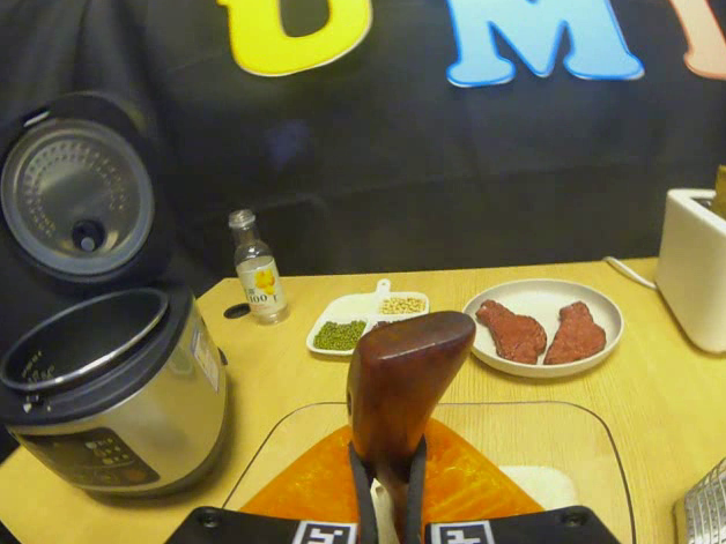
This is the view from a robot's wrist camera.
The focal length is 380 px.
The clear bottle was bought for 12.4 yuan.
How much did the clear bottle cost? The clear bottle cost 12.4 yuan.
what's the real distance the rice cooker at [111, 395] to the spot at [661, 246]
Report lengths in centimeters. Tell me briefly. 67.4 cm
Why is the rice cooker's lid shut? It isn't shut; the lid is open.
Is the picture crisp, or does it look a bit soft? It looks a bit soft and grainy, though the main objects are still easy to make out.
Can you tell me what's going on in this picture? A gripper holds a dark reddish-brown object above a wooden table set with kitchen items and food, in front of a black cloth backdrop with colorful letters.
